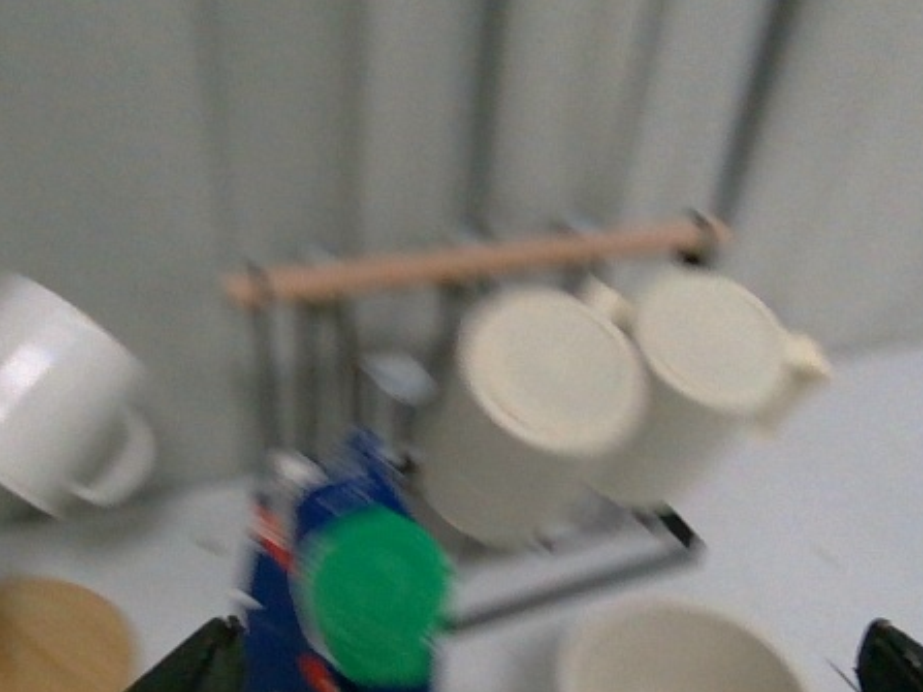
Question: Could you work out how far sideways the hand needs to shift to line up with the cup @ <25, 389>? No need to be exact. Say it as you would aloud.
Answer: Left: sixteen centimetres.

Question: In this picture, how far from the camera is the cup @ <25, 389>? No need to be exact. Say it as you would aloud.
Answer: Twenty-nine centimetres.

